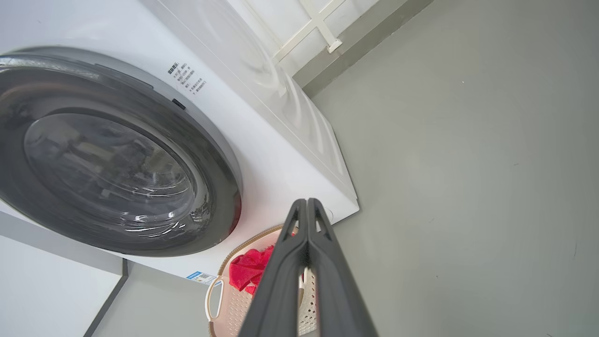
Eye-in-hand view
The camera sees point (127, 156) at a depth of 44.0 centimetres.
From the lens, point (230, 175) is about 41.7 centimetres away.
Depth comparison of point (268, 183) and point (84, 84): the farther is point (268, 183).
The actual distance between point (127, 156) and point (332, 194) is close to 42.4 centimetres.
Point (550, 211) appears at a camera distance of 35.7 centimetres.
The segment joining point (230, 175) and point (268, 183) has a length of 9.5 centimetres.
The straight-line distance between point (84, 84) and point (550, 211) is 71.2 centimetres.
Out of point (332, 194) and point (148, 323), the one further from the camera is point (148, 323).
